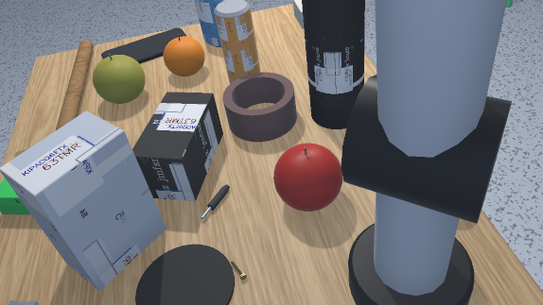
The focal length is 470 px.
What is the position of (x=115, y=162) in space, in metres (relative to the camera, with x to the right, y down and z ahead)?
(-0.152, 0.010, 0.461)

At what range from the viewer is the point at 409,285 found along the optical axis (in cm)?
41.6

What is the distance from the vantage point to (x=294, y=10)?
2.940 ft

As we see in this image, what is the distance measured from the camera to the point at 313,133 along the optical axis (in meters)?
0.651

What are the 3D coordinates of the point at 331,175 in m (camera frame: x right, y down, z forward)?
(0.065, 0.025, 0.511)

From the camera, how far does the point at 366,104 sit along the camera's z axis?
32.4cm

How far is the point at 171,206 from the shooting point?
0.586 metres

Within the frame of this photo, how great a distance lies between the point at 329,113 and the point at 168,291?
0.305 metres

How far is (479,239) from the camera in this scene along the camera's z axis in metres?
0.498

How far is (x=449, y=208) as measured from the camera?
0.314m

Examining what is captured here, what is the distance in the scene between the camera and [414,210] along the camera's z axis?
0.347 m

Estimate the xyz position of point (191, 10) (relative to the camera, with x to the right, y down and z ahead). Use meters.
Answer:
(-0.403, -0.716, 2.346)

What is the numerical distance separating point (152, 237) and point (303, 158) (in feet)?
0.644

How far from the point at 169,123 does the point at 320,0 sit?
236 millimetres

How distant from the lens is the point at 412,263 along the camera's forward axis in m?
0.393
